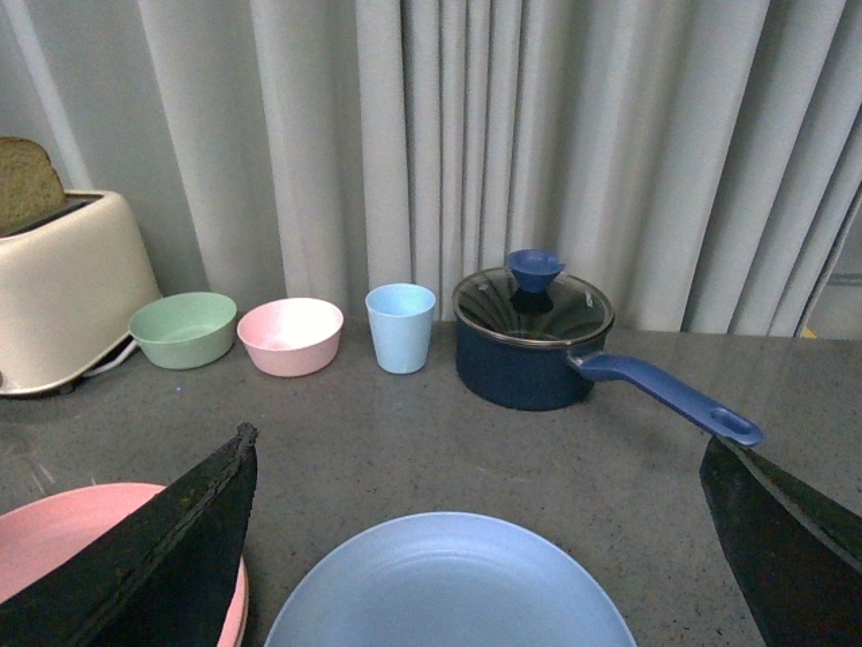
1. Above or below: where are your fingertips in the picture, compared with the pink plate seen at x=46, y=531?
In the picture, the fingertips are above the pink plate seen at x=46, y=531.
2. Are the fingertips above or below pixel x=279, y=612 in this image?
In the image, the fingertips are above pixel x=279, y=612.
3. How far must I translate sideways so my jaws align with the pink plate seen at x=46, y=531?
Should be 28.9 cm left.
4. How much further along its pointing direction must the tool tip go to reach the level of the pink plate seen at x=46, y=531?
Approximately 18.5 cm.
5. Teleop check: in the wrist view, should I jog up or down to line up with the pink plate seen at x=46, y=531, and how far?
Target offset 25.1 cm down.
